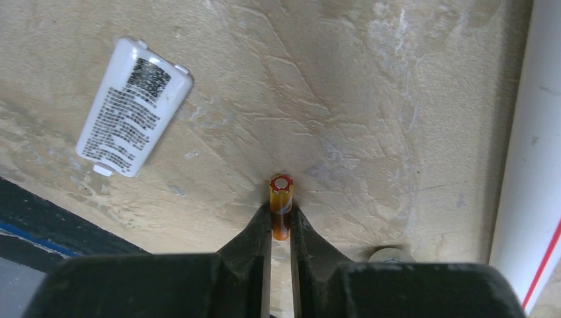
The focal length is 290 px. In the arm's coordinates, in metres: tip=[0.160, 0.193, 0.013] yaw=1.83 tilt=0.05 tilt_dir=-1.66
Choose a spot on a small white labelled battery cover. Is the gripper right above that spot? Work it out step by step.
Small white labelled battery cover: pixel (147, 84)
Going straight down, the gripper lands at: (282, 211)
Gap right in the picture ≈ -0.044 m
Gap up in the picture ≈ 0.075 m
Picture right, in the arm's axes = (cos(yaw), sin(yaw)) = (cos(1.83), sin(1.83)) = (-0.256, 0.967)
Picture up, in the arm's axes = (-sin(yaw), cos(yaw)) = (-0.967, -0.256)
Move = gap right * picture right + gap up * picture up = -0.044 * (-0.256, 0.967) + 0.075 * (-0.967, -0.256) = (-0.061, -0.062) m
Goal = tip + move = (0.160, 0.193) + (-0.061, -0.062) = (0.099, 0.131) m
Distance to move = sqrt((-0.061)^2 + (-0.062)^2) = 0.087 m
Lined up (within 0.02 m)? 0.087 >= 0.02, so no
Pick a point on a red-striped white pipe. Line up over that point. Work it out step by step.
Red-striped white pipe: pixel (526, 244)
Going straight down, the gripper lands at: (282, 211)
Gap right in the picture ≈ 0.103 m
Gap up in the picture ≈ 0.017 m (as if seen from straight overhead; perspective puts the point's pixel below the landing spot)
Picture right, in the arm's axes = (cos(yaw), sin(yaw)) = (cos(1.83), sin(1.83)) = (-0.256, 0.967)
Picture up, in the arm's axes = (-sin(yaw), cos(yaw)) = (-0.967, -0.256)
Move = gap right * picture right + gap up * picture up = 0.103 * (-0.256, 0.967) + 0.017 * (-0.967, -0.256) = (-0.043, 0.095) m
Goal = tip + move = (0.160, 0.193) + (-0.043, 0.095) = (0.117, 0.288) m
Distance to move = sqrt((-0.043)^2 + 0.095^2) = 0.104 m
Lined up before moving (within 0.02 m)? 0.104 >= 0.02, so no
